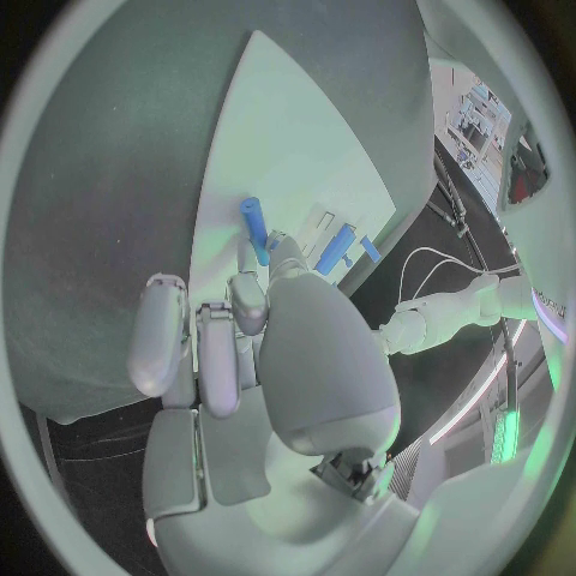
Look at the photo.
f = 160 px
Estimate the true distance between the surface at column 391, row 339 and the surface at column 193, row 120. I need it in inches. 17.8
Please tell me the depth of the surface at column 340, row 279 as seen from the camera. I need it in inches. 15.9
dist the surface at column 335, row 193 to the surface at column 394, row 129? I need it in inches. 4.4
